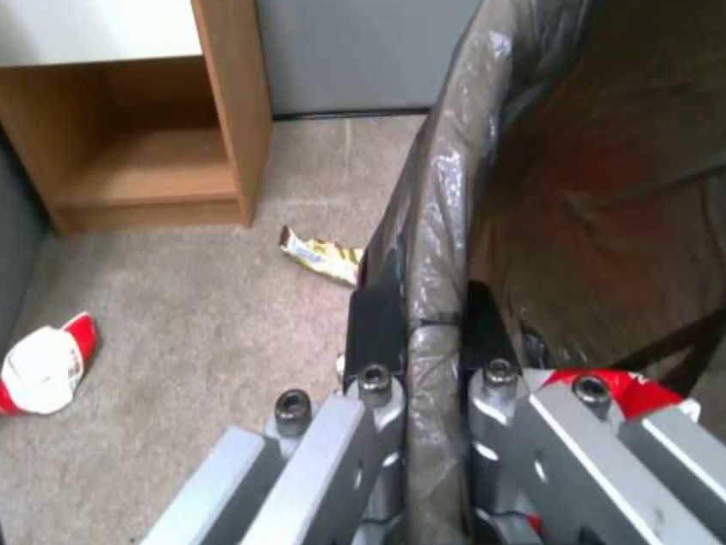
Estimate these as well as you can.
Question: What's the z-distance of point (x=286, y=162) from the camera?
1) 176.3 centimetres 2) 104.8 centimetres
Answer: 2

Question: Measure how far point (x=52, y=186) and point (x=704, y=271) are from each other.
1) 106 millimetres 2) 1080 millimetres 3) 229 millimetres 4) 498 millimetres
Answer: 2

